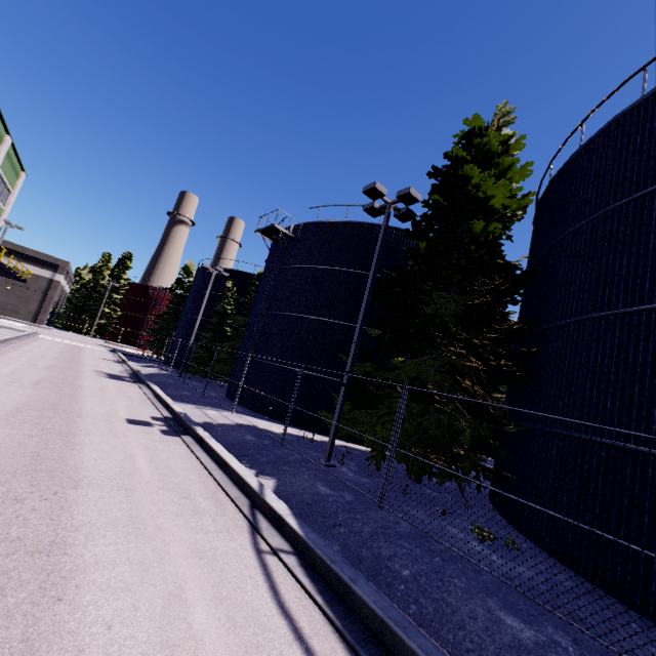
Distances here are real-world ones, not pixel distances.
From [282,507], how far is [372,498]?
314cm

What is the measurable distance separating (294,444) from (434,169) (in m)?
12.8

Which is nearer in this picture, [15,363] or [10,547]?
[10,547]

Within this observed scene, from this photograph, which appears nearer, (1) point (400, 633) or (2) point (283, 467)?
(1) point (400, 633)

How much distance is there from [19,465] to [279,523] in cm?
467

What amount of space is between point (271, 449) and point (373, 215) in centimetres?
1003

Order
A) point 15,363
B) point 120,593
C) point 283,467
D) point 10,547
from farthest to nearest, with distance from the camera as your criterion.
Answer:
point 15,363
point 283,467
point 10,547
point 120,593

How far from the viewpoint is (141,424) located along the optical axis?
10.5m

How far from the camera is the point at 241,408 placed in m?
19.1

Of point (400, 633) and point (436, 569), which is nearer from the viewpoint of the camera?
point (400, 633)

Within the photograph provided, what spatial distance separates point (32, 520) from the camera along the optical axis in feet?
14.4

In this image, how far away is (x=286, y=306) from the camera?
789 inches

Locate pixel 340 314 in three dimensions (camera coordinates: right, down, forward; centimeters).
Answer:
(72, -78, 1838)

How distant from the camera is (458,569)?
5.96m

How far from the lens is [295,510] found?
7.12m

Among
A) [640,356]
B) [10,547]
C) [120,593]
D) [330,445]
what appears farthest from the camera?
[330,445]

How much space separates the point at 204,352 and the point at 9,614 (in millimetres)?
29967

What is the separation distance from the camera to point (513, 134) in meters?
13.7

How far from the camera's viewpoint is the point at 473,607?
488 centimetres

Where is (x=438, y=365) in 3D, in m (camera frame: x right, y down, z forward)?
(4.06, 1.38, 12.09)

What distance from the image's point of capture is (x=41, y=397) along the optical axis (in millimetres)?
10633

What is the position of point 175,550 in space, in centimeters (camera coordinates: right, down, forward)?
(-211, 309, 454)

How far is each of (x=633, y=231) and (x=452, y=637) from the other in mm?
9618
